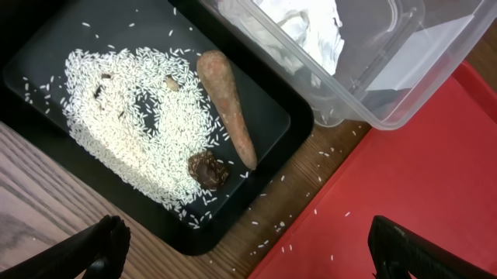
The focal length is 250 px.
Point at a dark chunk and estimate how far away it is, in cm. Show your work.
Pixel: (207, 168)
Edge pixels: (193, 155), (221, 184)
Span in pixels = √((221 − 193)² + (184 − 155)²) = 40 px
Physical span ≈ 4.1 cm
Distance from the camera = focal length × physical span / span in pixels = 250 × 4.1 / 40 = 25.6 cm
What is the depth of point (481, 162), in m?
0.322
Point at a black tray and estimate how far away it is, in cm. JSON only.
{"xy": [46, 46], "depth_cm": 23.9}
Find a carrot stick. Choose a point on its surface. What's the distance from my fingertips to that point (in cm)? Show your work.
Where the fingertips would meet: at (246, 229), depth ≈ 9.5 cm
Carrot stick: at (229, 105), depth ≈ 24.3 cm
Forward = object depth − fingertip depth = 24.3 − 9.5 = 14.8 cm
Right of the fingertips ≈ -1.8 cm
Down from the fingertips ≈ -6.8 cm
Total distance = √(forward² + right² + down²) = √(14.8² + (-1.8)² + (-6.8)²) = 16.4 cm
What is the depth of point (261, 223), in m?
0.287
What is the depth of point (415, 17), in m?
0.284
